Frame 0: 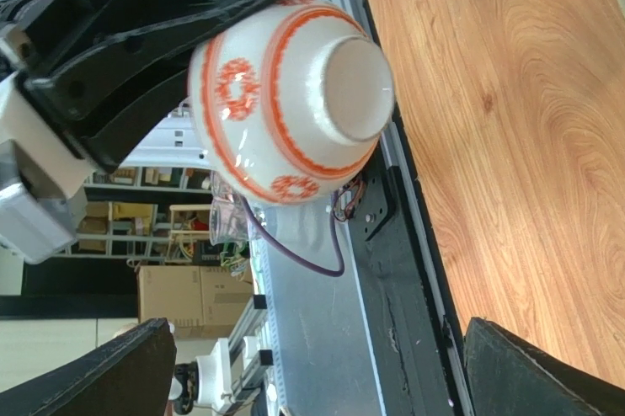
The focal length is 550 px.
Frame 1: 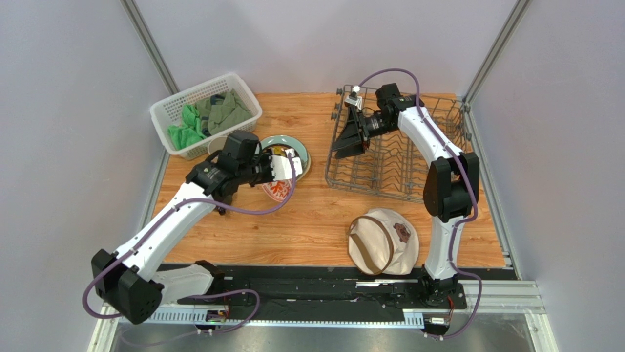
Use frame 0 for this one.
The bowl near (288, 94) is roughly 9.5 centimeters across.
